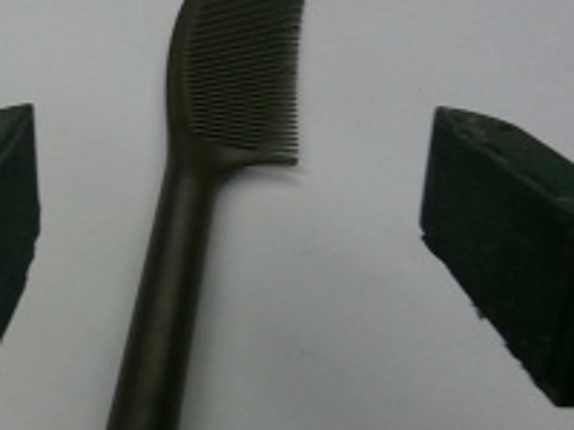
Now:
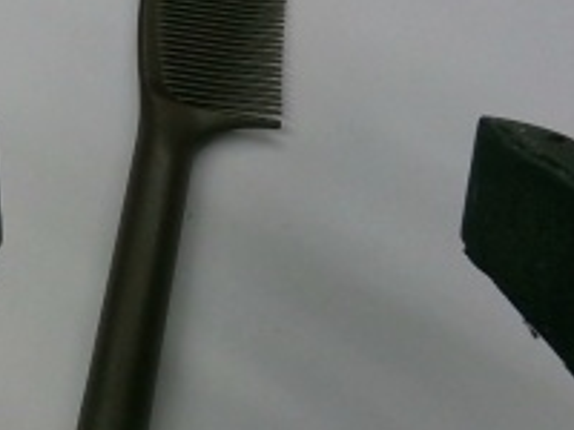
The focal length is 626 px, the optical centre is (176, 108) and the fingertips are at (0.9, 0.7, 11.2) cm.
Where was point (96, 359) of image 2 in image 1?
[124, 370]
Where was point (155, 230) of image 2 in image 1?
[183, 247]
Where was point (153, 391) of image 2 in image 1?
[180, 404]
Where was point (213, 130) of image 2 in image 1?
[236, 165]
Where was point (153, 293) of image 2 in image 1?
[181, 306]
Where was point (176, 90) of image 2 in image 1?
[201, 131]
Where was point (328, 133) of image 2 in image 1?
[341, 172]
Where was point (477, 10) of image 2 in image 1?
[467, 69]
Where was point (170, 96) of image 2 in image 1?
[196, 135]
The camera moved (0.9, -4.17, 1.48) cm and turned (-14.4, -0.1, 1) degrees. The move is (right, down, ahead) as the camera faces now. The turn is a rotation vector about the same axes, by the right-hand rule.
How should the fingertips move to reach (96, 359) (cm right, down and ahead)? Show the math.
In image 1: (124, 370)
Lens distortion: small
Corrected for the turn = (124, 370) rotated by (14.4, 0.1, -1) degrees = (132, 200)
Shift in y = 200 - 359 = -159 px
Pixels from centre = 200 - 108 = 92 px
Depth = (focal length * move down - pixels from centre * move ahead) / shift = (626 * (-4.17) - 92 * 1.48) / (-159) = (-2610.42 - 136.16) / (-159) = -2746.58 / (-159) = 17.3 cm
Right of the camera = (x - centre x) * depth / focal length = (96 - 176) * 17.3 / 626 = -2.2 cm
Down from the camera = (y - centre y) * depth / focal length = (359 - 108) * 17.3 / 626 = 6.9 cm
Offset = (right, down, depth) - fingertips = (-2.2, 6.9, 17.3) - (0.9, 0.7, 11.2) = (-3.1, 6.2, 6.1) cm
Would closing now pinch that exact spot? no
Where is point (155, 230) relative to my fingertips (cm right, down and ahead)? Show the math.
In image 1: (183, 247)
Lens distortion: small
Corrected for the turn = (183, 247) rotated by (14.4, 0.1, -1) degrees = (185, 87)
Shift in y = 87 - 230 = -143 px
Pixels from centre = 87 - 108 = -21 px
Depth = (focal length * move down - pixels from centre * move ahead) / shift = (626 * (-4.17) - (-21) * 1.48) / (-143) = (-2610.42 - (-31.08)) / (-143) = -2579.34 / (-143) = 18.0 cm
Right of the camera = (x - centre x) * depth / focal length = (155 - 176) * 18.0 / 626 = -0.6 cm
Down from the camera = (y - centre y) * depth / focal length = (230 - 108) * 18.0 / 626 = 3.5 cm
Offset = (right, down, depth) - fingertips = (-0.6, 3.5, 18.0) - (0.9, 0.7, 11.2) = (-1.5, 2.8, 6.8) cm
Would closing now pinch that exact spot? no
